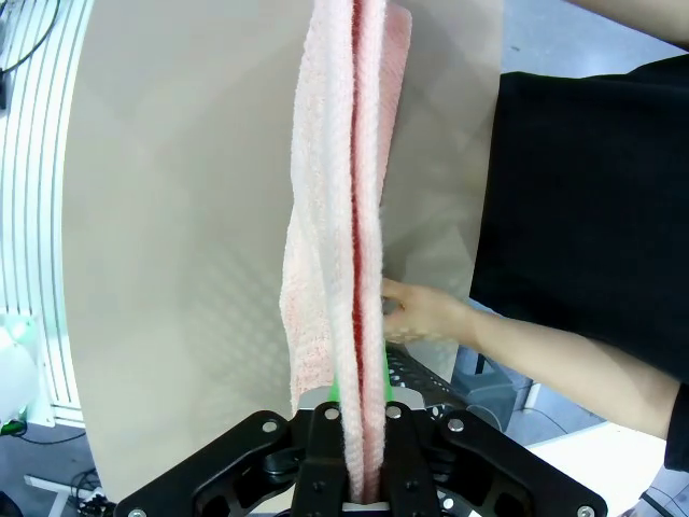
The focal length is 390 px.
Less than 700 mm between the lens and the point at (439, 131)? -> Yep
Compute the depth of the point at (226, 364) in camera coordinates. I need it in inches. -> The depth is 20.4 in.
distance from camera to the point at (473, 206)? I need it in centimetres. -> Roughly 55.8 cm from the viewpoint.
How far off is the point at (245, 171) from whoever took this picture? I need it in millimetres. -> Depth: 466 mm.
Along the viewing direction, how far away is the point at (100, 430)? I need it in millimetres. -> 487 mm or so.
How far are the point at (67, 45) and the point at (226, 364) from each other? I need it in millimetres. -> Just about 599 mm.
